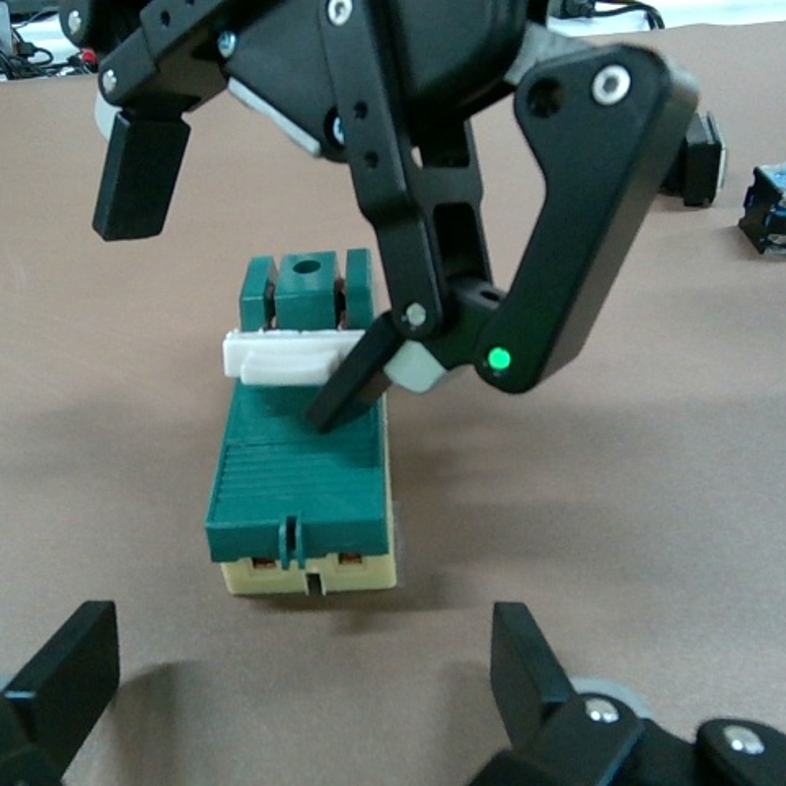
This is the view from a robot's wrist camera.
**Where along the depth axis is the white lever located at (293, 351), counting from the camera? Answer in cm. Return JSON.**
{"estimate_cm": 17}

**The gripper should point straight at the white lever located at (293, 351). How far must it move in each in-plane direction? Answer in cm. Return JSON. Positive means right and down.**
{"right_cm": 0, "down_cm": -7}

